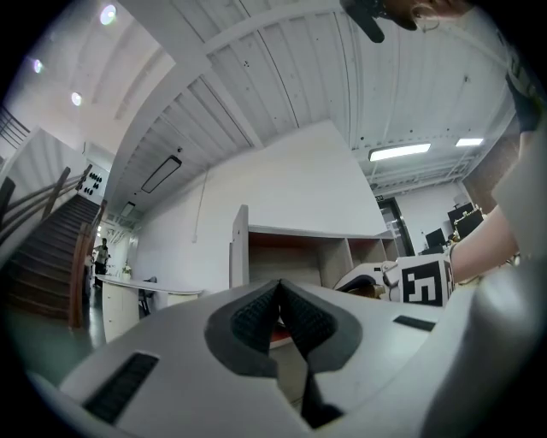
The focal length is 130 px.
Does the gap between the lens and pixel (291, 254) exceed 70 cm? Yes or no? No
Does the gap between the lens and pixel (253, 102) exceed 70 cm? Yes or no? Yes
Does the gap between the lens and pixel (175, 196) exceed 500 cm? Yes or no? No
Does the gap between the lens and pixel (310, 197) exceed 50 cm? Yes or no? Yes
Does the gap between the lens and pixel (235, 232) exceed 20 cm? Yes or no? Yes
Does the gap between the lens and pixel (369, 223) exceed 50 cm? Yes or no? Yes
